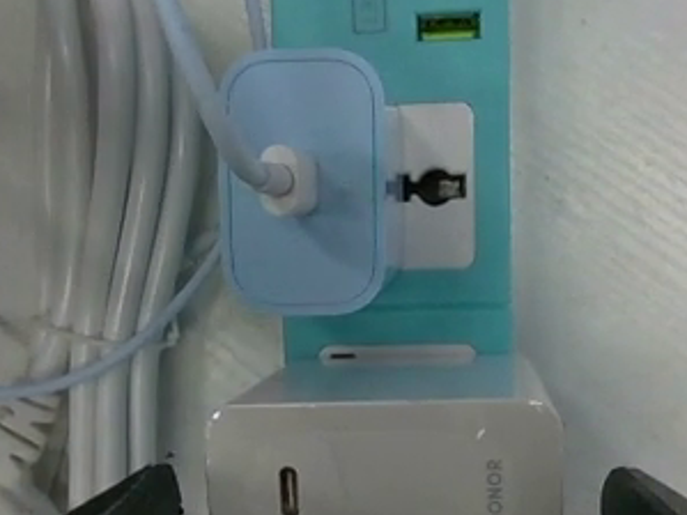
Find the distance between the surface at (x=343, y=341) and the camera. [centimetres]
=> 19.2 centimetres from the camera.
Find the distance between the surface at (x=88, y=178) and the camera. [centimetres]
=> 23.0 centimetres from the camera.
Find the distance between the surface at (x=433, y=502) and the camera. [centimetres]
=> 13.3 centimetres from the camera.
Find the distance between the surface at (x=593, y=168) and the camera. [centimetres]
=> 21.1 centimetres from the camera.
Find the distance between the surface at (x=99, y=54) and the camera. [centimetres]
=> 23.3 centimetres from the camera.
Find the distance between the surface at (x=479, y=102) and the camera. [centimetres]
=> 18.7 centimetres from the camera.
